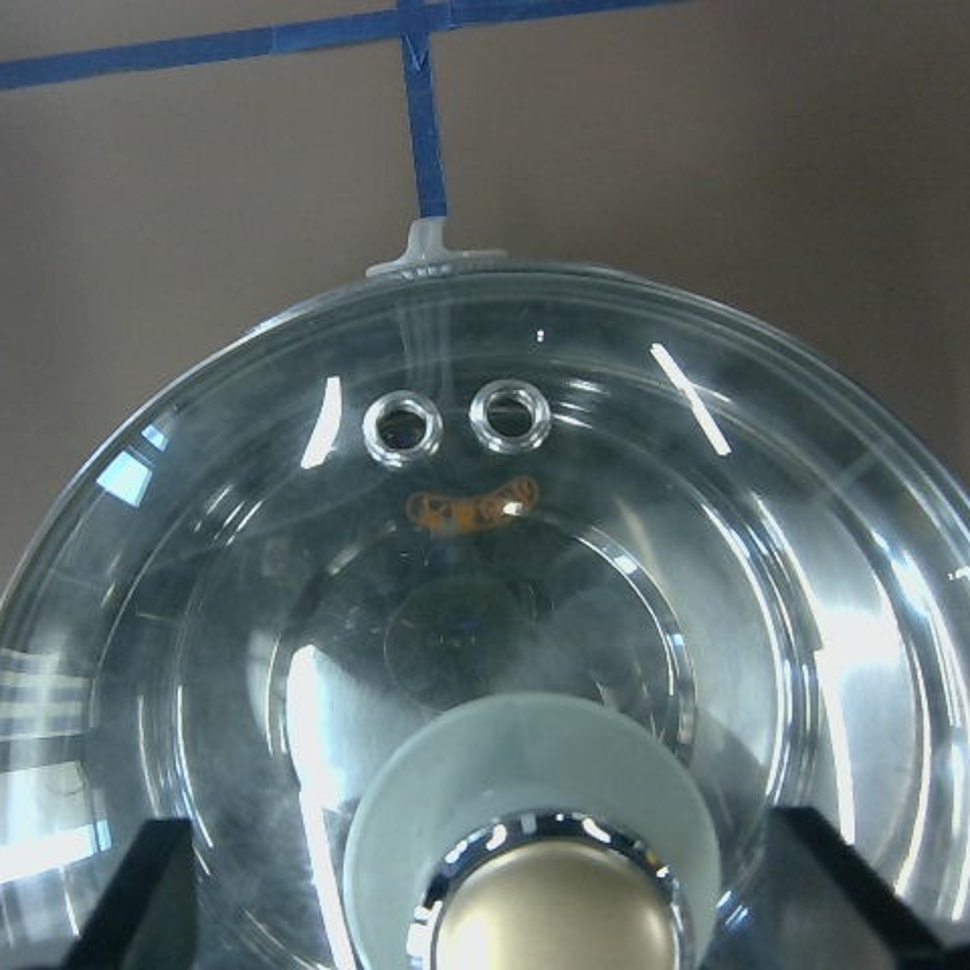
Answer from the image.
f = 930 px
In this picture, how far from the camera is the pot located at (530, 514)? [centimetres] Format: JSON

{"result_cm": 26.7}

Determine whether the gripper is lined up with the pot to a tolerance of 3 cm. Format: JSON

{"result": false}

